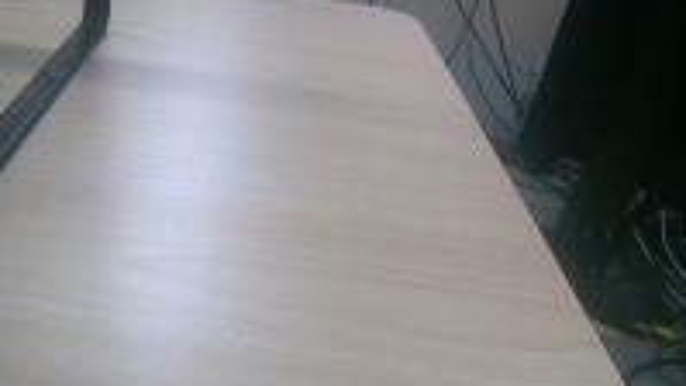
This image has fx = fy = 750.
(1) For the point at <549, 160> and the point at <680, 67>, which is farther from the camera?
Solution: It's the point at <549, 160>.
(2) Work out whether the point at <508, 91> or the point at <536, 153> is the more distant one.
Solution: The point at <508, 91> is further.
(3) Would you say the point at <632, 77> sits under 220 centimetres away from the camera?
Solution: Yep.
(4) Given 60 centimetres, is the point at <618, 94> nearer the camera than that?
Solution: Nope.
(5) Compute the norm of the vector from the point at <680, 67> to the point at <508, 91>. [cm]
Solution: Best guess: 50 centimetres.
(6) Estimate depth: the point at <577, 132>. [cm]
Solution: 138 centimetres from the camera.
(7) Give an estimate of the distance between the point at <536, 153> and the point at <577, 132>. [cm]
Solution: Roughly 8 centimetres.
